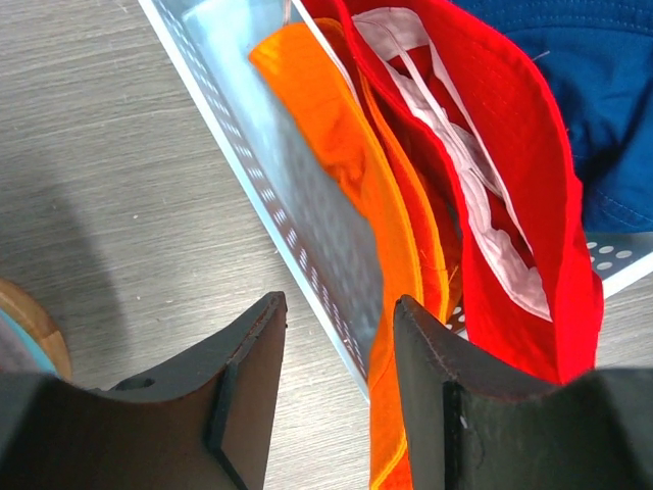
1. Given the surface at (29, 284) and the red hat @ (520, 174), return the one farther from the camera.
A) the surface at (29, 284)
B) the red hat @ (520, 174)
A) the surface at (29, 284)
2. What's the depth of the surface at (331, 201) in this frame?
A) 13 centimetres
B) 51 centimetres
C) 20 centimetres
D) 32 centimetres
D) 32 centimetres
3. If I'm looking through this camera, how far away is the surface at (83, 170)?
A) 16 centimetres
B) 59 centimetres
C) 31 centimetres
C) 31 centimetres
